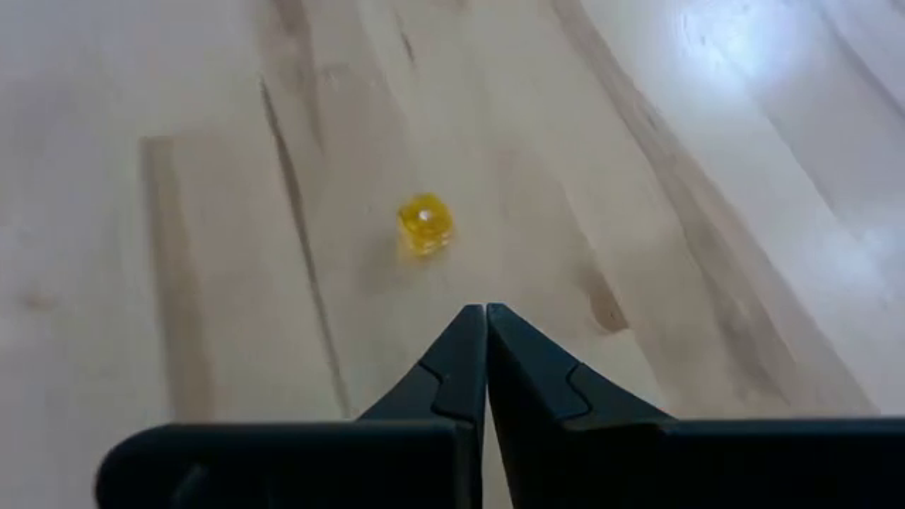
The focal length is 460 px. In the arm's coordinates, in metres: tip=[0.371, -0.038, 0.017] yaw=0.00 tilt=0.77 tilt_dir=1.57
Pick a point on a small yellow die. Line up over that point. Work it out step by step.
Small yellow die: at (423, 225)
Where the gripper would land: (486, 353)
Gap right in the picture ≈ -0.018 m
Gap up in the picture ≈ 0.034 m
Picture right, in the arm's axes = (cos(yaw), sin(yaw)) = (cos(0.00), sin(0.00)) = (1.000, 0.000)
Picture up, in the arm's axes = (-sin(yaw), cos(yaw)) = (0.000, 1.000)
Move = gap right · picture right + gap up · picture up = -0.018 · (1.000, 0.000) + 0.034 · (0.000, 1.000) = (-0.018, 0.034) m
New position = tip + move = (0.371, -0.038) + (-0.018, 0.034) = (0.353, -0.004) m
Length of the move = √((-0.018)² + 0.034²) = 0.038 m
Lined up before the move (within 0.02 m)? 0.038 ≥ 0.02, so no
